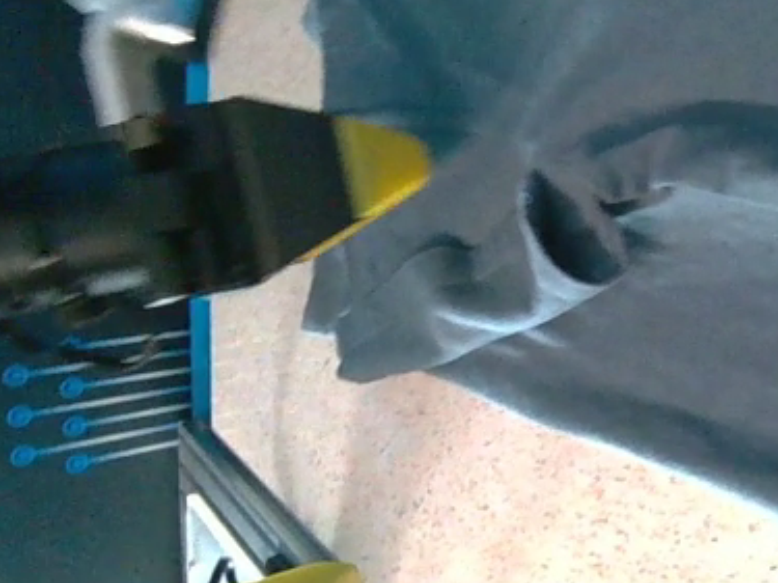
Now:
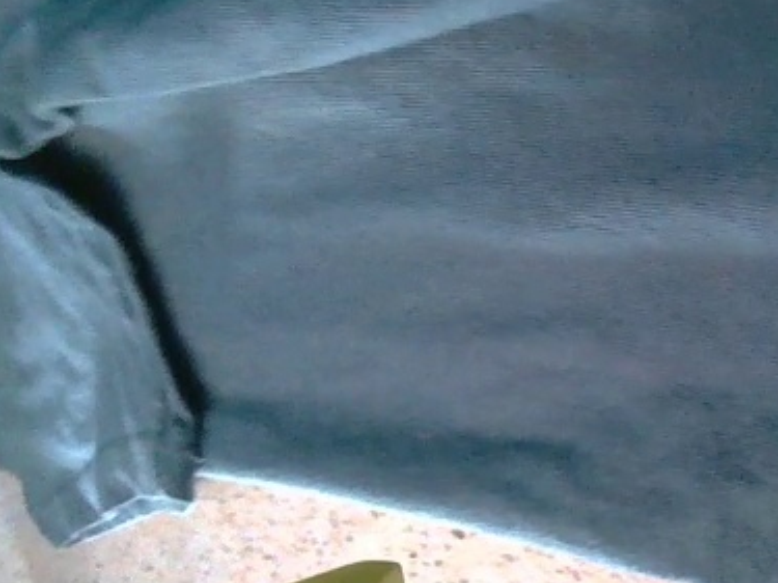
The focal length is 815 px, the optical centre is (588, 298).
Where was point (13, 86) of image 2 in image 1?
[636, 160]
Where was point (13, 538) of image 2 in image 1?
[354, 446]
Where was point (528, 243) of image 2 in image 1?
out of view
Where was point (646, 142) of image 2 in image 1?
out of view
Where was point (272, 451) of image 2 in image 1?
[698, 456]
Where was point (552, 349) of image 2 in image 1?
out of view
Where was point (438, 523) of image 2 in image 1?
out of view
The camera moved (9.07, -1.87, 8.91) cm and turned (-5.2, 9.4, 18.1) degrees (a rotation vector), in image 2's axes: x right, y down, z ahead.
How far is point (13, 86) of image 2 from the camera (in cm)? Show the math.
Match in image 1: (636, 160)
Lens distortion: too large to triangulate
Depth by eye ≈ 19.2 cm
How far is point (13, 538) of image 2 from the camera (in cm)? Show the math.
Match in image 1: (354, 446)
Lens distortion: too large to triangulate
Depth by eye ≈ 40.9 cm
